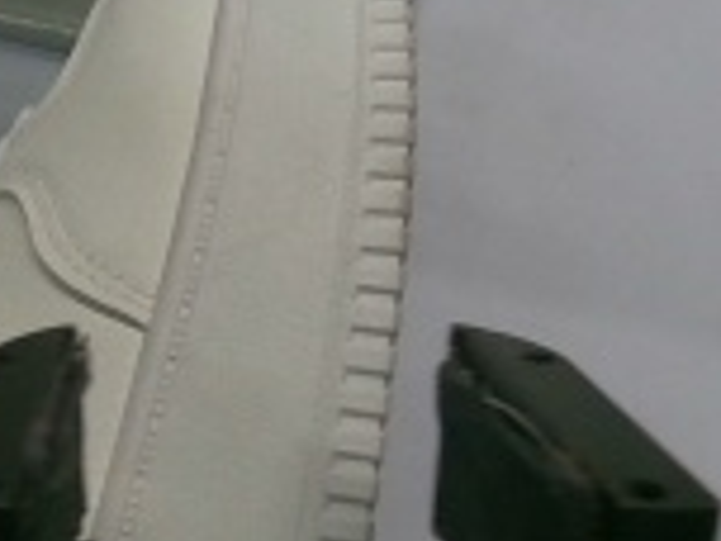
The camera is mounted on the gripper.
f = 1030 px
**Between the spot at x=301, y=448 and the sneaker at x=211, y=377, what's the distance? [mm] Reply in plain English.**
Taking depth into account, the spot at x=301, y=448 and the sneaker at x=211, y=377 are 15 mm apart.

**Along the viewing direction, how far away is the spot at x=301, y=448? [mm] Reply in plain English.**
Looking through the camera, the spot at x=301, y=448 is about 124 mm away.

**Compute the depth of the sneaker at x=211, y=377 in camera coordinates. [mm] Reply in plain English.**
The photo places the sneaker at x=211, y=377 at a depth of 128 mm.

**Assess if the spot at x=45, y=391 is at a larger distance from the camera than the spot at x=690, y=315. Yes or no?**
No.

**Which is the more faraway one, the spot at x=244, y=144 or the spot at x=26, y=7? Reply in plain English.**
As for the spot at x=244, y=144 and the spot at x=26, y=7, the farther away is the spot at x=26, y=7.

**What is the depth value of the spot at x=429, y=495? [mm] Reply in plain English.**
Measured from the camera, the spot at x=429, y=495 is 224 mm away.

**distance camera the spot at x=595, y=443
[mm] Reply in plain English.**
From the lens, the spot at x=595, y=443 is about 83 mm away.

